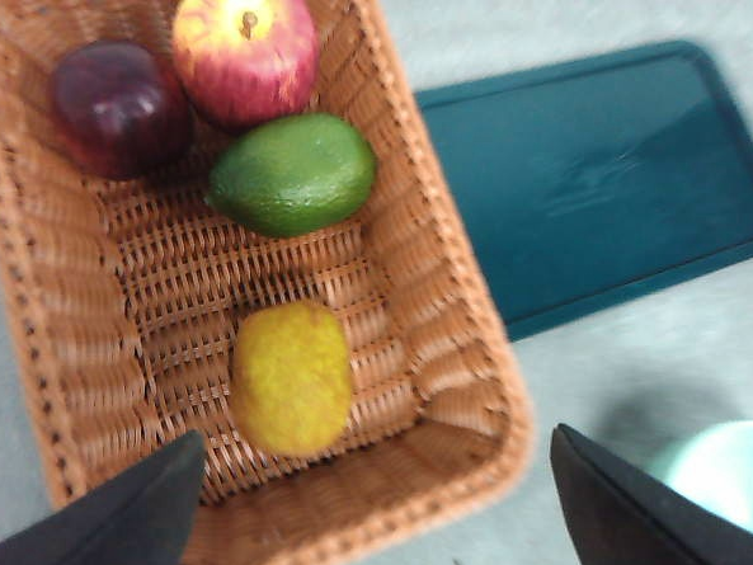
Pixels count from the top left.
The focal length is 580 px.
* **gripper line to the red apple, vertical (wrist cam) (m; use signs: + is down):** -0.086
* **required lateral move for the dark purple fruit:** left
* **measured fingertip distance to the green avocado (m):** 0.175
* **the brown wicker basket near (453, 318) lateral offset from jaws (m; count left as positive):** -0.034
* **up-down alignment to the dark purple fruit, tool frame (m; positive means down):** -0.064
* **fingertips → the yellowish fruit (m):** 0.130
* **side offset from the jaws to the red apple (m; count left as positive):** +0.061
